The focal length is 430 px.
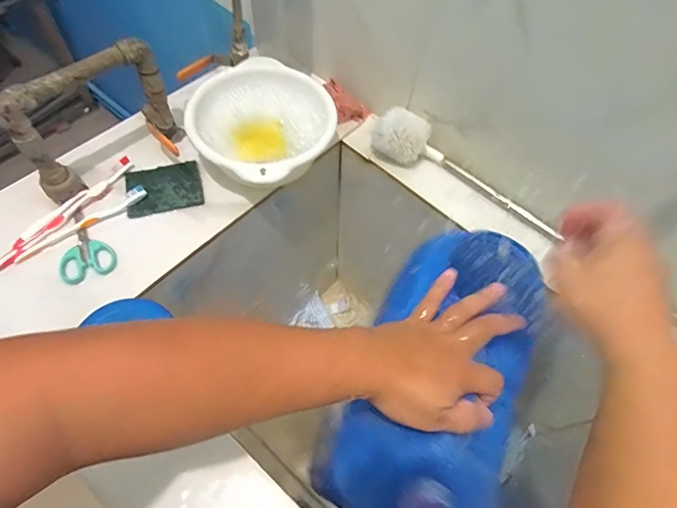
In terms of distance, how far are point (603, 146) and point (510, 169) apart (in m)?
0.13

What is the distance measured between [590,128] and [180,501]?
700 mm

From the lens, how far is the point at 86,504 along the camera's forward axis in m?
0.73

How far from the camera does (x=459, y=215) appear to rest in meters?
0.68

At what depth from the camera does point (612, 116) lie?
61.1cm

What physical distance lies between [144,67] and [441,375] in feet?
1.70

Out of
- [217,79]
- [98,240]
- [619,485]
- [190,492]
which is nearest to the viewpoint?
[619,485]

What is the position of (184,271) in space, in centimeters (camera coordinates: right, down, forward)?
(-20.7, 2.3, 58.3)

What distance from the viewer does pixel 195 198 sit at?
2.009ft

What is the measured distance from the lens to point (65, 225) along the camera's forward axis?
0.57 metres

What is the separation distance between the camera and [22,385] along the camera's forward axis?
0.23 m

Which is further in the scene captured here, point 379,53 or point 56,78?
point 379,53

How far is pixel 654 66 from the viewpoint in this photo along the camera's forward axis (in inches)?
22.75

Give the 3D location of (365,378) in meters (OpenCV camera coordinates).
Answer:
(0.021, 0.097, 0.338)

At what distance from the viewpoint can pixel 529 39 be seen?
58.8cm

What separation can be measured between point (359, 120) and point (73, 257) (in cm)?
46.6

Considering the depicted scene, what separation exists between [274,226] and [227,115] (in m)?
0.18

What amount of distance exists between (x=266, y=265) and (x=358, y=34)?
1.325 ft

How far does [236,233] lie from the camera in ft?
2.06

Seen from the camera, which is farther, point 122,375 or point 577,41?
point 577,41

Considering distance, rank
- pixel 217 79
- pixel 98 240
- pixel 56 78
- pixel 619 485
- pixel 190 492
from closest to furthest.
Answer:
pixel 619 485
pixel 190 492
pixel 56 78
pixel 98 240
pixel 217 79

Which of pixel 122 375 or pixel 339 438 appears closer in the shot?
pixel 122 375

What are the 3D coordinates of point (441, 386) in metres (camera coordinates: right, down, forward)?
(0.088, 0.113, 0.370)
